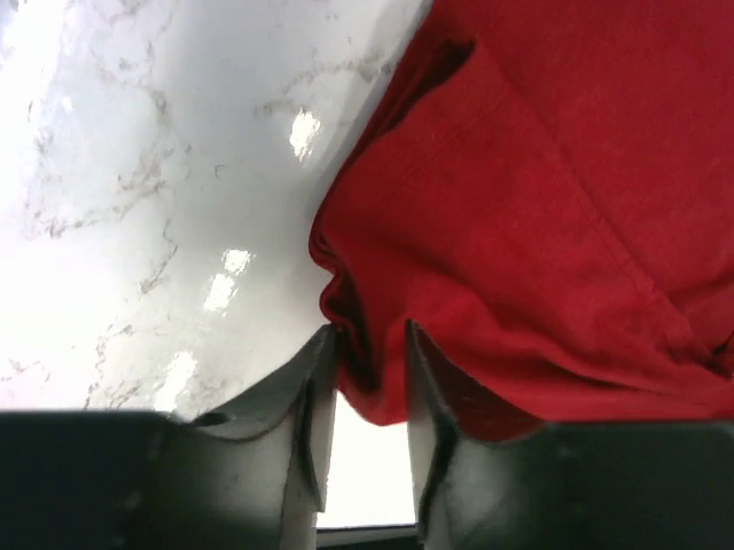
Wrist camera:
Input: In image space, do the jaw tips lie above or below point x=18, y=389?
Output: In the photo, the jaw tips are above point x=18, y=389.
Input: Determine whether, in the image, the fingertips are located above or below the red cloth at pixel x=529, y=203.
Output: In the image, the fingertips are below the red cloth at pixel x=529, y=203.
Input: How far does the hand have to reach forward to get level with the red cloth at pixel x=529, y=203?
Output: Around 5.8 cm forward.
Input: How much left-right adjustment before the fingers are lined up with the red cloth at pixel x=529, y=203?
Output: Just about 6.5 cm right.
